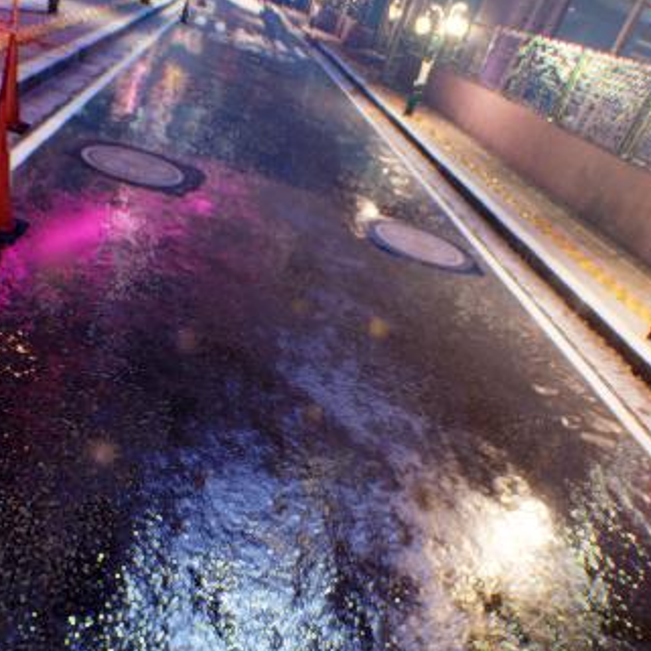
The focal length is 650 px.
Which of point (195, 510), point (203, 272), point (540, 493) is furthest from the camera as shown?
point (203, 272)

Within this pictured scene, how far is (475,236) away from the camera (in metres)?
8.82

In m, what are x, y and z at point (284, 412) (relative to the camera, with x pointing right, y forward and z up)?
(-0.24, 3.65, -0.51)

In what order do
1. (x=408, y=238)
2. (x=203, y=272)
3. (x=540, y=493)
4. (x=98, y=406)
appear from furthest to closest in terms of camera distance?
(x=408, y=238) > (x=203, y=272) > (x=540, y=493) > (x=98, y=406)

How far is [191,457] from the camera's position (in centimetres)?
303

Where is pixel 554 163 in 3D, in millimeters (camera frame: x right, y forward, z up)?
(3926, 12142, 2768)

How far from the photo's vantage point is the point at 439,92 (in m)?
18.9

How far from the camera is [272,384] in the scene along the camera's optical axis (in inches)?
152

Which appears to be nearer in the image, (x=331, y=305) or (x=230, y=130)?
(x=331, y=305)

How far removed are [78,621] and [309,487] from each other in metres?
1.33

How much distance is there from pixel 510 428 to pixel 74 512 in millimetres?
2938

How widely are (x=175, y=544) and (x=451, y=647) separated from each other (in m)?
1.18

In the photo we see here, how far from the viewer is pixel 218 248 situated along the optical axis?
5.49m

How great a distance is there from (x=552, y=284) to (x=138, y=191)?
4567 mm

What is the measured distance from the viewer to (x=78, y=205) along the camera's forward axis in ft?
17.4

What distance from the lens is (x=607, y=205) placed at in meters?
10.4

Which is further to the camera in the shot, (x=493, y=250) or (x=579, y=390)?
(x=493, y=250)

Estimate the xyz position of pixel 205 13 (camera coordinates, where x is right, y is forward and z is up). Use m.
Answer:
(-5.22, 28.32, 13.07)

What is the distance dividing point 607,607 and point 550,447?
4.44 feet

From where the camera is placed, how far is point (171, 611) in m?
2.24

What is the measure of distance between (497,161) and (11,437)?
1289 centimetres

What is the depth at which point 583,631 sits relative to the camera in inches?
115

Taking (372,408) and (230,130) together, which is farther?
(230,130)
